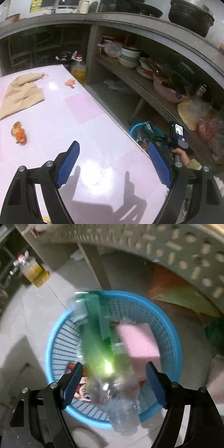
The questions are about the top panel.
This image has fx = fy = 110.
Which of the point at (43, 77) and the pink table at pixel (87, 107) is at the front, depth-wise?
the pink table at pixel (87, 107)
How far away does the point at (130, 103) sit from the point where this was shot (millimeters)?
1054mm
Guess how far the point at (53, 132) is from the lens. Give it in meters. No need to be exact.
0.19m
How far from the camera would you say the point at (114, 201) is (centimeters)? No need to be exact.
12cm
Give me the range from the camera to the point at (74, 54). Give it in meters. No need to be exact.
0.97m
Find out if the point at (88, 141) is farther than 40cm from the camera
no
